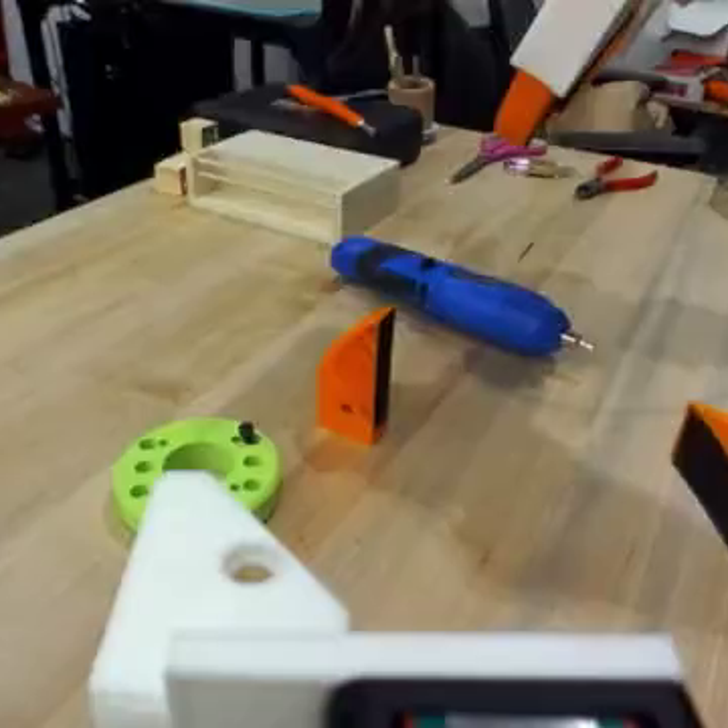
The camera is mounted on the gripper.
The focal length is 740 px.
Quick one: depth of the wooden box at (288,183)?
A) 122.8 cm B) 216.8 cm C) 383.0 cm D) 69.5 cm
D)
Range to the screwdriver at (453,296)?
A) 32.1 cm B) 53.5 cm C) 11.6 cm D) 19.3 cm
B)
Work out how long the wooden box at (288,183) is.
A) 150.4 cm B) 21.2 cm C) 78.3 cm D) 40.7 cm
B)
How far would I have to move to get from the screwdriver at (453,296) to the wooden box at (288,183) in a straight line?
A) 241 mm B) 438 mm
A)
